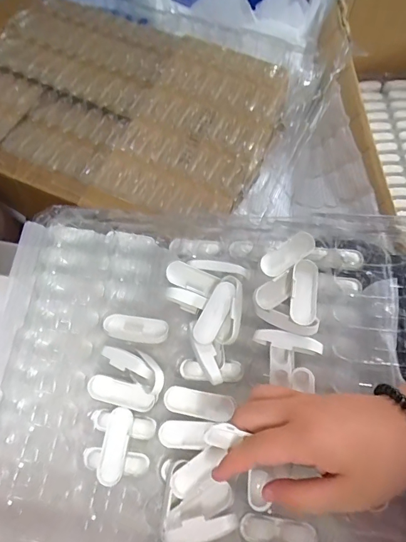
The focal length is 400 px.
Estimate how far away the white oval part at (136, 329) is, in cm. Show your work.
Opposite edges: (102, 325), (168, 334)
True span ≈ 6.8 cm
Span in pixels = sqrt((168 - 102)^2 + (334 - 325)^2) = 67 px
Depth = focal length * true span / span in pixels = 400 * 6.8 / 67 = 40.6 cm
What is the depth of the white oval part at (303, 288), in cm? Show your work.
Opposite edges: (306, 259), (302, 325)
True span ≈ 6.3 cm
Span in pixels = sqrt((306 - 302)^2 + (325 - 259)^2) = 66 px
Depth = focal length * true span / span in pixels = 400 * 6.3 / 66 = 38.2 cm
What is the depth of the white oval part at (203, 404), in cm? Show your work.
Opposite edges: (163, 397), (234, 411)
True span ≈ 6.7 cm
Span in pixels = sqrt((234 - 163)^2 + (411 - 397)^2) = 72 px
Depth = focal length * true span / span in pixels = 400 * 6.7 / 72 = 37.2 cm
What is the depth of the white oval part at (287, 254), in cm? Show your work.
Opposite edges: (262, 271), (313, 237)
True span ≈ 6.2 cm
Span in pixels = sqrt((313 - 262)^2 + (271 - 237)^2) = 61 px
Depth = focal length * true span / span in pixels = 400 * 6.2 / 61 = 40.7 cm
